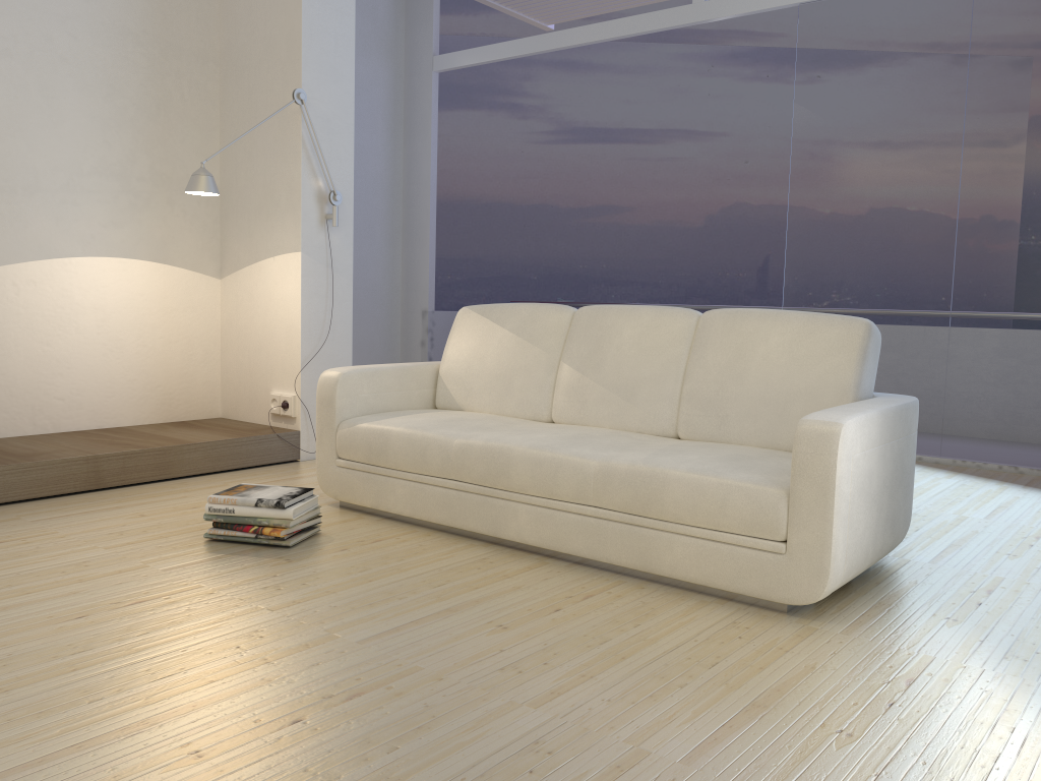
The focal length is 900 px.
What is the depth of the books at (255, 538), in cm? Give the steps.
Endpoints: (203, 535), (318, 532)
Actual size ≈ 40.9 cm
Size in the image = √((318 - 203)² + (535 - 532)²) = 115 px
Distance from the camera = focal length · actual size / size in the image = 900 · 40.9 / 115 = 320.1 cm
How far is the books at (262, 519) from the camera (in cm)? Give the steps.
Endpoints: (205, 520), (320, 513)
Actual size ≈ 41.1 cm
Size in the image = √((320 - 205)² + (520 - 513)²) = 115 px
Distance from the camera = focal length · actual size / size in the image = 900 · 41.1 / 115 = 321.7 cm
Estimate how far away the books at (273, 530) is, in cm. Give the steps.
Endpoints: (212, 528), (320, 521)
Actual size ≈ 38.5 cm
Size in the image = √((320 - 212)² + (528 - 521)²) = 108 px
Distance from the camera = focal length · actual size / size in the image = 900 · 38.5 / 108 = 320.8 cm
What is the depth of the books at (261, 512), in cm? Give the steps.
Endpoints: (205, 514), (318, 503)
Actual size ≈ 40.5 cm
Size in the image = √((318 - 205)² + (514 - 503)²) = 114 px
Distance from the camera = focal length · actual size / size in the image = 900 · 40.5 / 114 = 319.7 cm
